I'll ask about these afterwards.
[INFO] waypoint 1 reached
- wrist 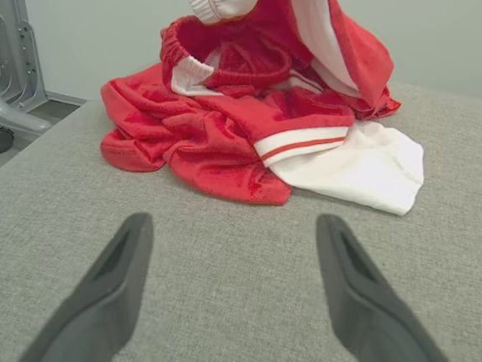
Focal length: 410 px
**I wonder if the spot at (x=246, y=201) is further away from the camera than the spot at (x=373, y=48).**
nope

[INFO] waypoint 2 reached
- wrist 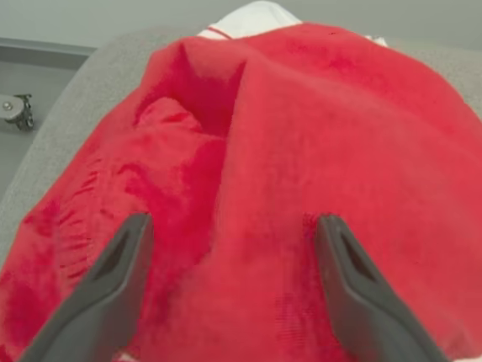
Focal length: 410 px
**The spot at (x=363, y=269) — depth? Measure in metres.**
0.085 m

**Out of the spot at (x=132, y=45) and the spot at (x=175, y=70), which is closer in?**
the spot at (x=175, y=70)

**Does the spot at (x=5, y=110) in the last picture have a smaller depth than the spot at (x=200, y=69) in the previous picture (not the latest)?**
nope

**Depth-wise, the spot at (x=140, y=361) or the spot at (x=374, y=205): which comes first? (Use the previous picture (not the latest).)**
the spot at (x=140, y=361)

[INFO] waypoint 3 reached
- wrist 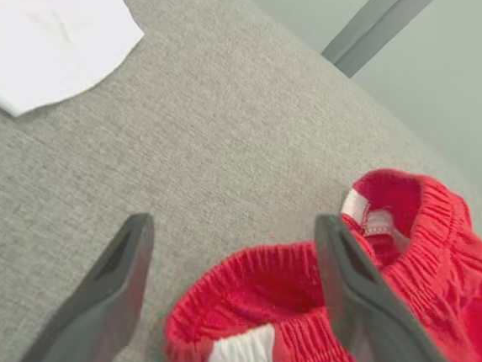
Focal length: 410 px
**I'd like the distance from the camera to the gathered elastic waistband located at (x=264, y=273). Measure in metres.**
0.154 m

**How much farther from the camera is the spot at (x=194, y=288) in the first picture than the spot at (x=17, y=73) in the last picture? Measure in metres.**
0.065 m

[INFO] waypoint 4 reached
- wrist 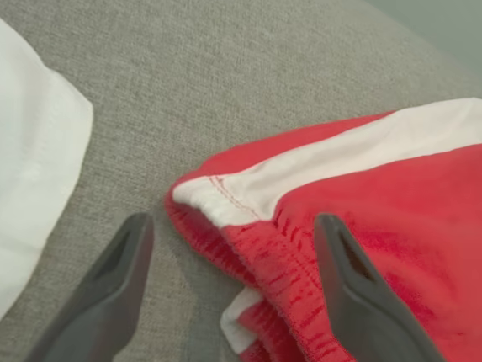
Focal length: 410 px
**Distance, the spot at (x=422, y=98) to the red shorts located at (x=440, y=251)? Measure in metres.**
0.135 m

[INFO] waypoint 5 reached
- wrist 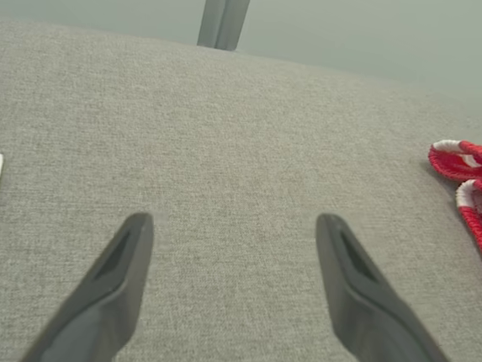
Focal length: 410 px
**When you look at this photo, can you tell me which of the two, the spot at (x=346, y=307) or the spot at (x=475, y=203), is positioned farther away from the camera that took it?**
the spot at (x=475, y=203)

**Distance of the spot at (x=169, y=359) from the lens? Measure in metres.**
0.153 m

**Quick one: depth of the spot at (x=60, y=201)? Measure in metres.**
0.192 m

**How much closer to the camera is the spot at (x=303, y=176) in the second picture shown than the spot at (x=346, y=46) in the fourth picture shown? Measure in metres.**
0.156 m

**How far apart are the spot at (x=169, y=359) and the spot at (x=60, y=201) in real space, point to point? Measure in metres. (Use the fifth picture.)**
0.092 m

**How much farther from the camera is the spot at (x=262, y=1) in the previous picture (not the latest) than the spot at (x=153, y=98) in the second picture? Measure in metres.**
0.086 m

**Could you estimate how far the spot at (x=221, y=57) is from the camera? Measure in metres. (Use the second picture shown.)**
0.137 m

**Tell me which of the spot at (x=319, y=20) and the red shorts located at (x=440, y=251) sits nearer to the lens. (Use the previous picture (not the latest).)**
the red shorts located at (x=440, y=251)

